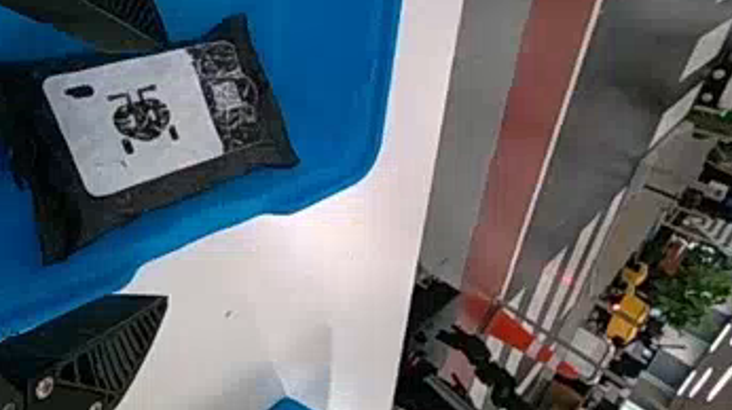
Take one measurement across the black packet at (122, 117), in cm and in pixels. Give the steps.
Actual size: about 13.4 cm
Edge pixels: (12, 163), (258, 63)
Size in pixels = sqrt((258 - 12)^2 + (163 - 63)^2) = 266 px
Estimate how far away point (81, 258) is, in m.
0.201
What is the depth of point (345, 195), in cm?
42.3
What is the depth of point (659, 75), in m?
4.778
